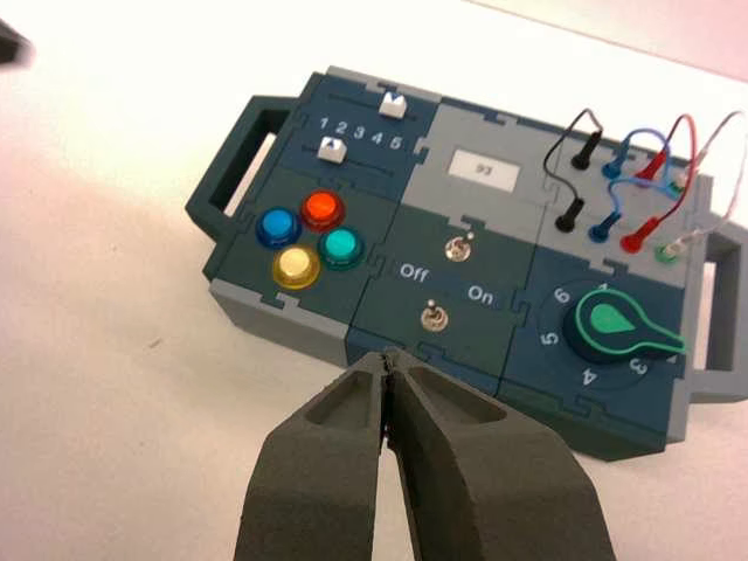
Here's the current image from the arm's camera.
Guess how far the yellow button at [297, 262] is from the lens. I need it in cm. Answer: 33.7 cm
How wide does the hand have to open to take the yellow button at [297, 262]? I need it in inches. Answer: 1.2 in
